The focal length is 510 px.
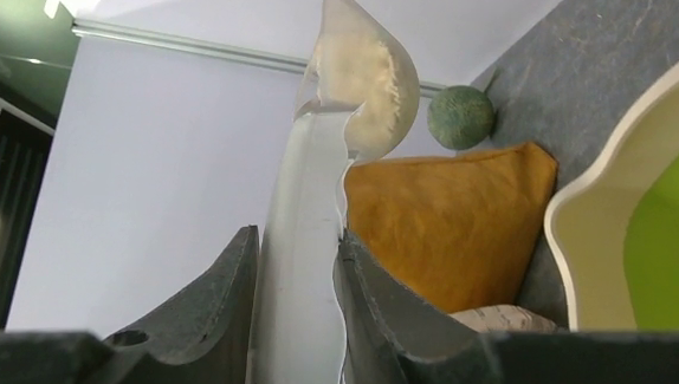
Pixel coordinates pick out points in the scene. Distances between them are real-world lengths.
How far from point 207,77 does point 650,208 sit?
0.993 m

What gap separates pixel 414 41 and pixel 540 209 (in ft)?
1.569

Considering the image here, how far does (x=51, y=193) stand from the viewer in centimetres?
111.7

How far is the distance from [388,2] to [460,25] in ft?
0.465

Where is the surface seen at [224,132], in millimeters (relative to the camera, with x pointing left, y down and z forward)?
(272, -139, 1178)

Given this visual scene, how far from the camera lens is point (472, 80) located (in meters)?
1.171

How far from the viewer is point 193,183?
3.802ft

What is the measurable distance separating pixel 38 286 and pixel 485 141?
1.004 metres

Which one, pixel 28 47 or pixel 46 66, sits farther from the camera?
pixel 46 66

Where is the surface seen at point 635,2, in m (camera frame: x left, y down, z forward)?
(-0.337, -0.216, 0.595)

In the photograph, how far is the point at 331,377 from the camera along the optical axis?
0.396ft

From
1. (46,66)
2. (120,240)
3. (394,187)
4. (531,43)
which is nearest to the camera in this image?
(394,187)

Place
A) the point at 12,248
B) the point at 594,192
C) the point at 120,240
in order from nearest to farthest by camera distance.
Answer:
the point at 594,192, the point at 120,240, the point at 12,248

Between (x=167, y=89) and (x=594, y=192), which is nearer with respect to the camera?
(x=594, y=192)

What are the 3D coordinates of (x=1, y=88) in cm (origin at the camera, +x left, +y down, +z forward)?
(167.3, -51.5, 237.7)

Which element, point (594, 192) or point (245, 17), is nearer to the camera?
point (594, 192)

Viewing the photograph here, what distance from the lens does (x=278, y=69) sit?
120.2 centimetres

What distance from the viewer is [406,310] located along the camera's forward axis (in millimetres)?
86

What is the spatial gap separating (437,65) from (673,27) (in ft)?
2.034

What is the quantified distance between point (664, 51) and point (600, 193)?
0.252 metres

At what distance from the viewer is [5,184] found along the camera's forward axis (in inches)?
109.27

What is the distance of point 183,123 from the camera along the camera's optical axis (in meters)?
1.167

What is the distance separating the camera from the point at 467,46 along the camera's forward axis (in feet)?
3.310
